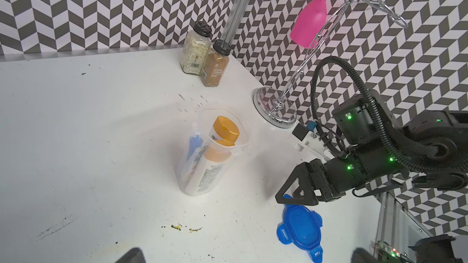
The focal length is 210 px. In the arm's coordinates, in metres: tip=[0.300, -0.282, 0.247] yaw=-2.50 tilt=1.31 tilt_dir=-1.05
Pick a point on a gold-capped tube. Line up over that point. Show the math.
Gold-capped tube: pixel (224, 129)
Spot straight below the gripper: below the picture
Offset right in the picture ≈ 0.026 m
Offset up in the picture ≈ 0.192 m
Picture right, in the arm's axes = (cos(yaw), sin(yaw)) = (cos(-2.50), sin(-2.50)) = (-0.801, -0.598)
Picture up, in the arm's axes = (-sin(yaw), cos(yaw)) = (0.598, -0.801)
Move = offset right × picture right + offset up × picture up = 0.026 × (-0.801, -0.598) + 0.192 × (0.598, -0.801) = (0.094, -0.169) m
Target = tip + move = (0.300, -0.282) + (0.094, -0.169) = (0.394, -0.451) m
Distance to move = √(0.094² + (-0.169)²) = 0.193 m
Lined up before moving (within 0.02 m)? 0.193 ≥ 0.02, so no
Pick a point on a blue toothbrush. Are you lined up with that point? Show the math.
Blue toothbrush: pixel (195, 144)
Spot straight below the gripper: below the picture
Offset right in the picture ≈ -0.008 m
Offset up in the picture ≈ 0.170 m
Picture right, in the arm's axes = (cos(yaw), sin(yaw)) = (cos(-2.50), sin(-2.50)) = (-0.801, -0.598)
Picture up, in the arm's axes = (-sin(yaw), cos(yaw)) = (0.598, -0.801)
Move = offset right × picture right + offset up × picture up = -0.008 × (-0.801, -0.598) + 0.170 × (0.598, -0.801) = (0.108, -0.131) m
Target = tip + move = (0.300, -0.282) + (0.108, -0.131) = (0.408, -0.413) m
Distance to move = √(0.108² + (-0.131)²) = 0.170 m
Lined up (within 0.02 m)? 0.170 ≥ 0.02, so no
